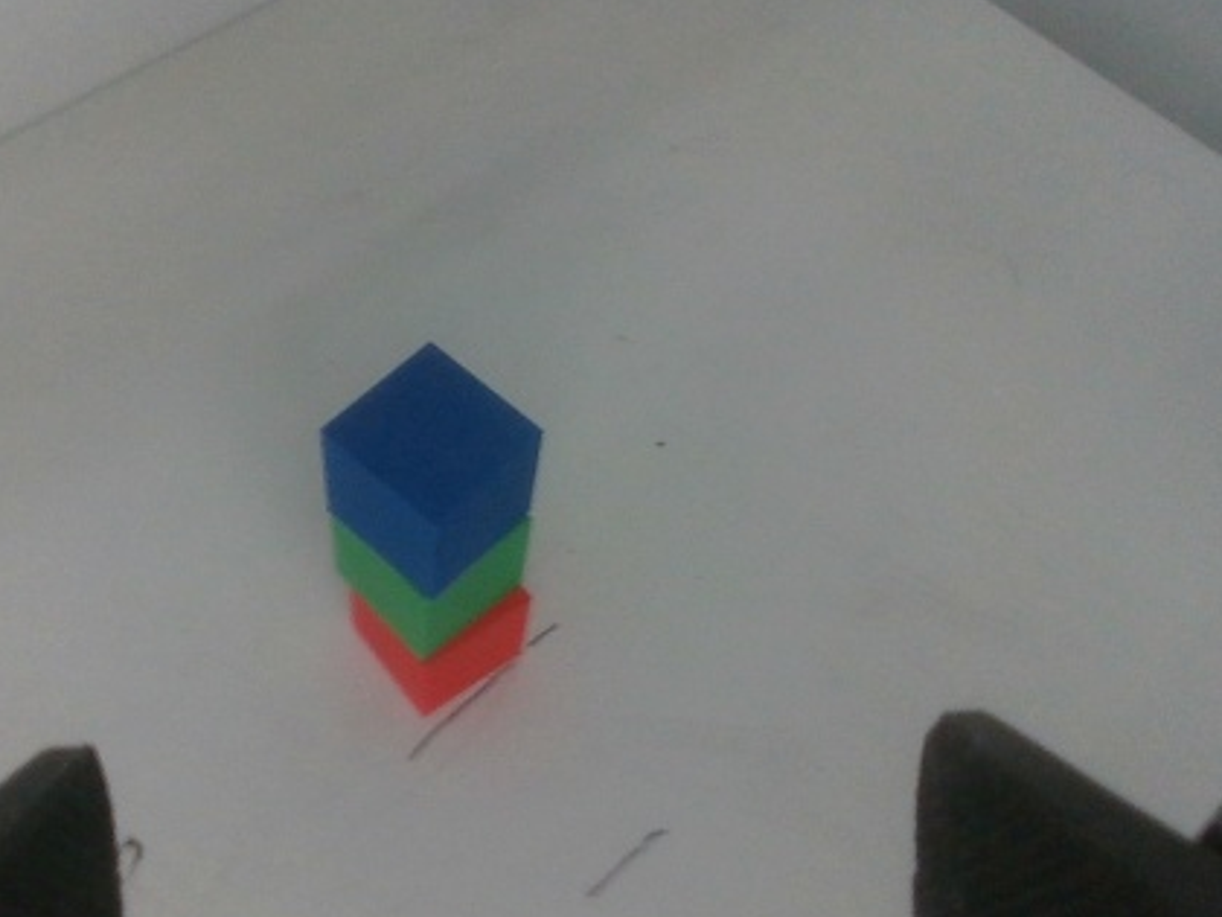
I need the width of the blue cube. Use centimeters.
My estimate is 6.2cm.
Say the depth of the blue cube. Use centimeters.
About 39.8cm from the camera.
